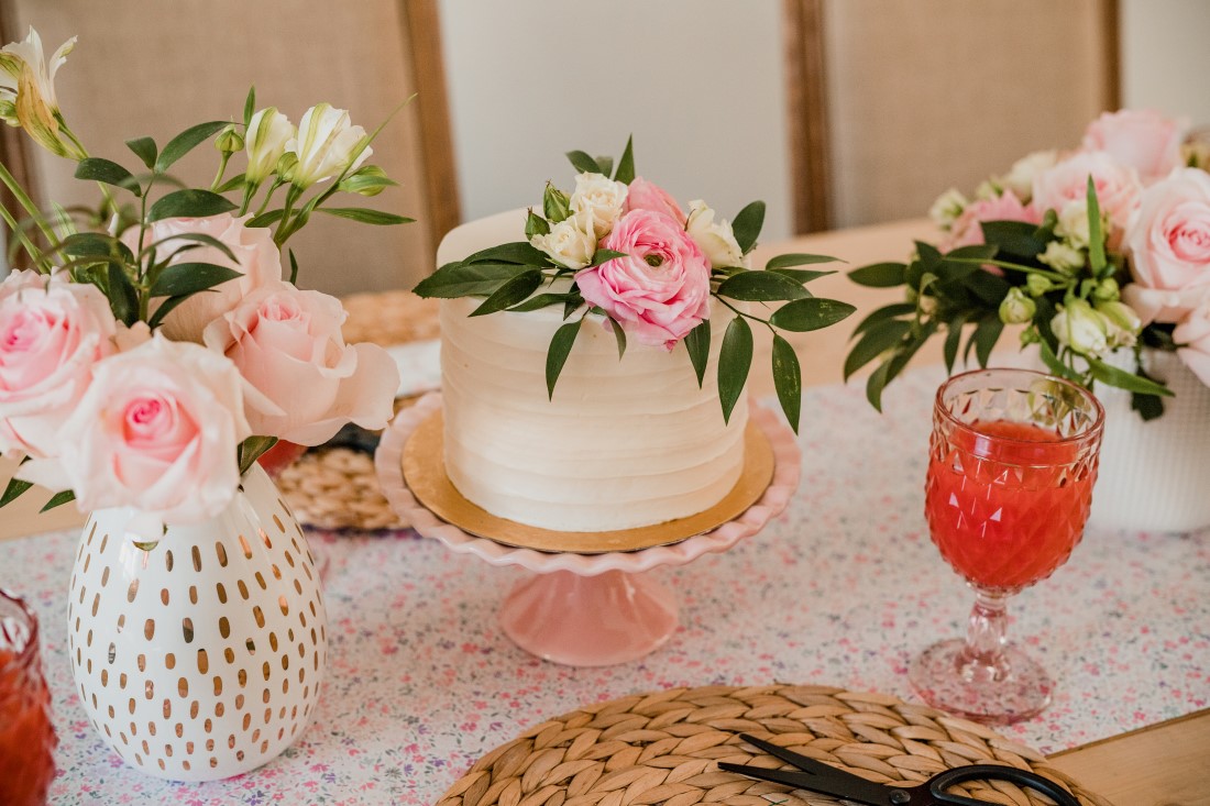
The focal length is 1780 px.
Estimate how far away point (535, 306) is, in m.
0.84
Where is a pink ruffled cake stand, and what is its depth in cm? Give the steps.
Location: (589, 582)
Edge pixels: (392, 506), (773, 517)
Apparent size = sqrt((773 - 392)^2 + (517 - 506)^2) = 381 px
Real size ≈ 20.4 cm
Distance from the camera = focal length * real size / apparent size = 1780 * 20.4 / 381 = 95.3 cm
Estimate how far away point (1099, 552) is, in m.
1.03
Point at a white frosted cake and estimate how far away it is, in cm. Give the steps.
Location: (587, 419)
Edge pixels: (442, 344), (725, 494)
Apparent size = sqrt((725 - 442)^2 + (494 - 344)^2) = 320 px
Real size ≈ 16.0 cm
Distance from the camera = focal length * real size / apparent size = 1780 * 16.0 / 320 = 89.0 cm
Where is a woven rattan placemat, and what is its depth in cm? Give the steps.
Location: (345, 467)
Edge pixels: (326, 528), (400, 290)
Apparent size = sqrt((400 - 326)^2 + (528 - 290)^2) = 249 px
Real size ≈ 15.0 cm
Distance from the camera = focal length * real size / apparent size = 1780 * 15.0 / 249 = 107.2 cm
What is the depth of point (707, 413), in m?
0.90
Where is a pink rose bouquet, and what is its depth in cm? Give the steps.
Location: (648, 276)
Edge pixels: (444, 265), (839, 320)
Apparent size = sqrt((839 - 444)^2 + (320 - 265)^2) = 399 px
Real size ≈ 19.1 cm
Distance from the camera = focal length * real size / apparent size = 1780 * 19.1 / 399 = 85.2 cm
